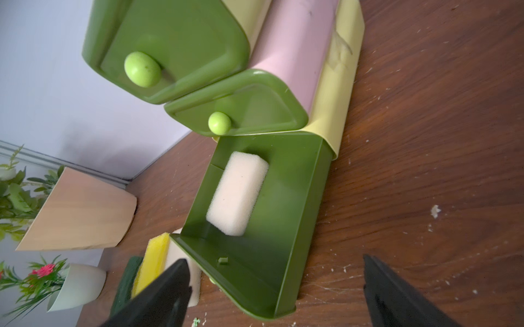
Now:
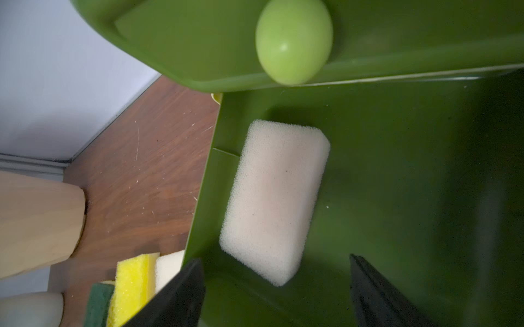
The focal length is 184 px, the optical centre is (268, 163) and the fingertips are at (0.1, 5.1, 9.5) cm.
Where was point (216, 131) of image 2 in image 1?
[213, 156]
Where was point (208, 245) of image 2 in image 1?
[200, 218]
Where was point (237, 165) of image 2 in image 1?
[222, 175]
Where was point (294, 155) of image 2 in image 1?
[246, 169]
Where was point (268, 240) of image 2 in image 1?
[228, 212]
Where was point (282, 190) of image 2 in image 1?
[238, 186]
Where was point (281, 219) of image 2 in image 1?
[235, 201]
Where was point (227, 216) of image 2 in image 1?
[212, 202]
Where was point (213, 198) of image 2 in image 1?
[206, 191]
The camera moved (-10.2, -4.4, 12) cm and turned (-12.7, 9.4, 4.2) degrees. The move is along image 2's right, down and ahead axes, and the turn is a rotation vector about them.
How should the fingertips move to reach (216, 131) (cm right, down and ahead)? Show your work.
In image 1: (213, 156)
Lens distortion: small
Corrected for the turn = (213, 156) rotated by (12.7, -9.4, -4.2) degrees = (174, 118)
Shift in x = 174 - 216 = -42 px
Pixels from centre = 174 - 268 = -94 px
Depth = (focal length × move right - pixels from centre × move ahead) / shift = (184 × (-10.2) - (-94) × 12) / (-42) = (-1876.8 - (-1128)) / (-42) = -748.8 / (-42) = 17.8 cm
Right of the camera ≈ -5.1 cm
Down from the camera ≈ -2.9 cm
From the fingertips = (right, down, depth) - fingertips = (-5.1, -2.9, 17.8) - (0.1, 5.1, 9.5) = (-5.2, -8.0, 8.3) cm
Between the fingers? no
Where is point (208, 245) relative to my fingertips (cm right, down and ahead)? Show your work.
In image 1: (200, 218)
Lens distortion: small
Corrected for the turn = (200, 218) rotated by (12.7, -9.4, -4.2) degrees = (170, 184)
Shift in y = 184 - 245 = -61 px
Pixels from centre = 184 - 163 = 21 px
Depth = (focal length × move down - pixels from centre × move ahead) / shift = (184 × (-4.4) - 21 × 12) / (-61) = (-809.6 - 252) / (-61) = -1061.6 / (-61) = 17.4 cm
Right of the camera ≈ -5.7 cm
Down from the camera ≈ 7.3 cm
From the fingertips = (right, down, depth) - fingertips = (-5.7, 7.3, 17.4) - (0.1, 5.1, 9.5) = (-5.8, 2.2, 7.9) cm
Between the fingers? no
